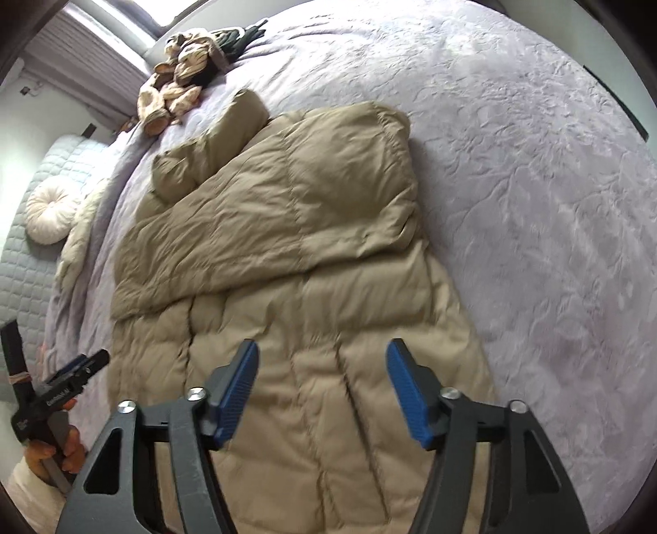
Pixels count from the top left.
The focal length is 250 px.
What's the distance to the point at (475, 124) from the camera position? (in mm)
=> About 199 millimetres
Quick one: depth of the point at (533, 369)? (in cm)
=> About 14 centimetres
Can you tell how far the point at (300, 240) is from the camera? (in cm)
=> About 20 centimetres
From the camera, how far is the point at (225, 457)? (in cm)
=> About 18 centimetres
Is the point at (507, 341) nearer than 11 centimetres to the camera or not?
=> No
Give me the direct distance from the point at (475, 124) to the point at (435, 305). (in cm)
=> About 21 centimetres
